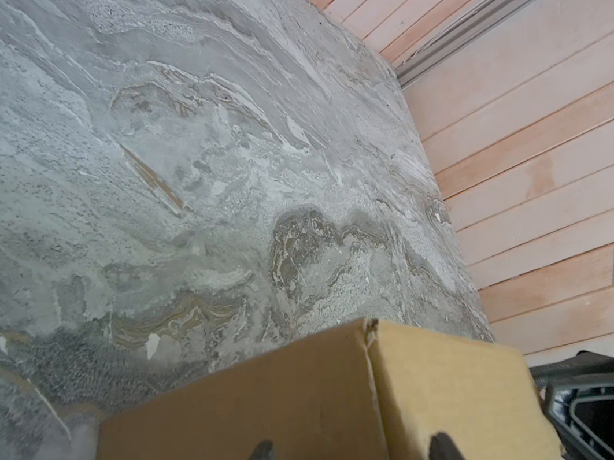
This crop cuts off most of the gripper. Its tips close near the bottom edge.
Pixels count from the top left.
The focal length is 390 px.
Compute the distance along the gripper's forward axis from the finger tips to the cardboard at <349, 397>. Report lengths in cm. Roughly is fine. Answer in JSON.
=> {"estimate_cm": 1}
